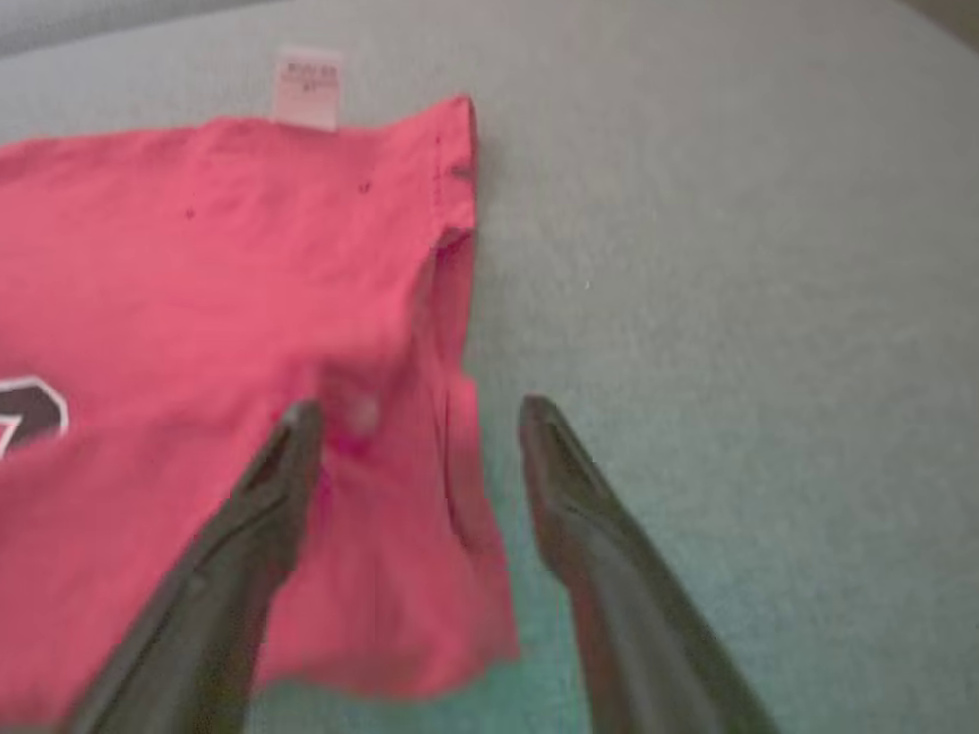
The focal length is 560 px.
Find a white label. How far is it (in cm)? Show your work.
Pixel: (308, 87)
Opposite edges: (273, 84), (341, 91)
Span in the image = √((341 - 273)² + (91 - 84)²) = 68 px
Physical span ≈ 2.6 cm
Depth = focal length · physical span / span in the image = 560 · 2.6 / 68 = 21.4 cm
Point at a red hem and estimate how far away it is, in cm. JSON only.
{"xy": [411, 259], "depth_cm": 18.5}
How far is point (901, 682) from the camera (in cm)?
12.8
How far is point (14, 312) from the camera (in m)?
0.192
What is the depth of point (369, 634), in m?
0.129
